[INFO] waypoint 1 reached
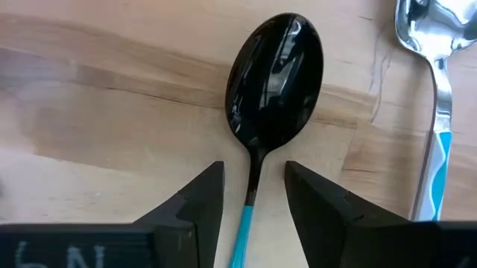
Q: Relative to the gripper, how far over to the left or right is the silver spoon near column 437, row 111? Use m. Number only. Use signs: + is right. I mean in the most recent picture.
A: +0.071
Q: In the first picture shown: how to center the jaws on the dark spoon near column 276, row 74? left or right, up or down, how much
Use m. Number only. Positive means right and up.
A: (+0.002, +0.045)
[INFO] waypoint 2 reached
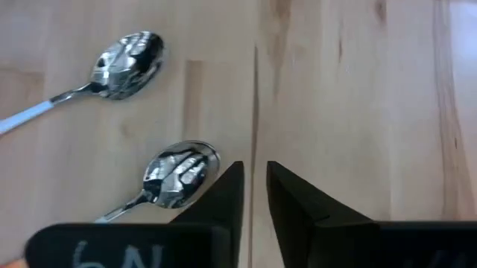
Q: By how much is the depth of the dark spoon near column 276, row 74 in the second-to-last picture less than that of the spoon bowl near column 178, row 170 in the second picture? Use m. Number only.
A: 0.049
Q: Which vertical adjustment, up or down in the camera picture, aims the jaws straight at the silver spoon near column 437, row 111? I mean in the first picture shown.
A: up
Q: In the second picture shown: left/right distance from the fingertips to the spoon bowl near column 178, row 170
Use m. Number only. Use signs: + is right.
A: -0.041
